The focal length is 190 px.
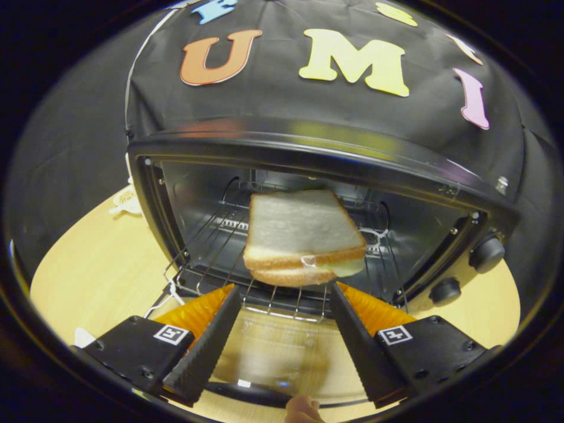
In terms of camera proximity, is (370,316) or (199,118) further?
(199,118)

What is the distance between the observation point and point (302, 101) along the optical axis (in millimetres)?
446

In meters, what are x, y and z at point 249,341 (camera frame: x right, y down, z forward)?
(-0.034, 0.151, 0.145)

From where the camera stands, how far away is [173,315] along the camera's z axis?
83 millimetres

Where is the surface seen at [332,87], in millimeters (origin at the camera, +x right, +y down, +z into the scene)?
(136, -402, 403)

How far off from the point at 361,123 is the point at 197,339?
0.589 metres

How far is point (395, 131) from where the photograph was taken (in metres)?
0.431

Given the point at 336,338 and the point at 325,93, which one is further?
the point at 325,93

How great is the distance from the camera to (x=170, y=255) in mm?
178

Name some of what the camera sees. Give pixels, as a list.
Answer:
- wire rack (212, 247)
- table (95, 264)
- black toaster oven (318, 147)

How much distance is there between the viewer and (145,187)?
0.129 metres

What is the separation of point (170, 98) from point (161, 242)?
0.638m

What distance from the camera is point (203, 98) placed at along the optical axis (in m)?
0.465

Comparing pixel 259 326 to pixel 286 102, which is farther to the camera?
pixel 286 102

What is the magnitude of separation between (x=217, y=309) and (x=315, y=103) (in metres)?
0.558

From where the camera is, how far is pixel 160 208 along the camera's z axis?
149 millimetres

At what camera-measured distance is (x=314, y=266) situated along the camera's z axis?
0.436 ft

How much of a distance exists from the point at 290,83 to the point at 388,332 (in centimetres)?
60.2
